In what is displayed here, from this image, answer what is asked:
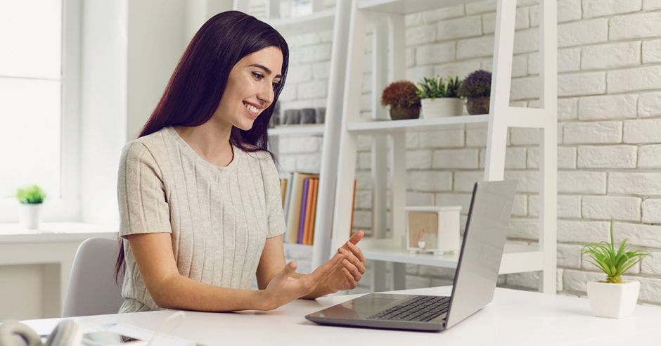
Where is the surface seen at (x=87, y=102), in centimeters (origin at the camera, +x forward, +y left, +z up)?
(385, 114, 33)

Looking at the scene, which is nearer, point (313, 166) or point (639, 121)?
point (639, 121)

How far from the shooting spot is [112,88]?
373 centimetres

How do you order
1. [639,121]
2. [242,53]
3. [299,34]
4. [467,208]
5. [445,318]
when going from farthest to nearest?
[299,34] > [467,208] > [639,121] > [242,53] > [445,318]

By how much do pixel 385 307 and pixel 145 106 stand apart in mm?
2332

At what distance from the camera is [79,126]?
12.7 feet

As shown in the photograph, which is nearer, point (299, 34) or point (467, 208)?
point (467, 208)

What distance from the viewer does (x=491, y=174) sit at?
237 centimetres

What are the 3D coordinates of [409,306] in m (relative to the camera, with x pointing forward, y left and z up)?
(1.63, -0.16, -0.26)

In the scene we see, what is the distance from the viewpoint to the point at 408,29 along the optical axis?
3152mm

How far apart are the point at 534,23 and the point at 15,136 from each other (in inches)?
92.7

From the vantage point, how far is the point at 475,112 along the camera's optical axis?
2.53 meters

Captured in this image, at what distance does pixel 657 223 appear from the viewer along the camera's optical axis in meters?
2.35

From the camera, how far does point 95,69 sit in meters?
3.82

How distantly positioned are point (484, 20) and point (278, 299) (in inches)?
64.3

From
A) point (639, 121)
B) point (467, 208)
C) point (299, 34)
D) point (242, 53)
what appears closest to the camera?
point (242, 53)

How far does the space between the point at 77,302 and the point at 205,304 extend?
604 mm

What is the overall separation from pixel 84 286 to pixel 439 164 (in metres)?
1.42

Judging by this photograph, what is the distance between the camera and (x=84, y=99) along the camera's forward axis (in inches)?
152

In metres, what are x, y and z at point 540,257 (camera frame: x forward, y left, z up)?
(2.49, -0.63, -0.26)

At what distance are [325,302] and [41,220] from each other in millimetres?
2129

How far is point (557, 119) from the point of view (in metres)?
2.62
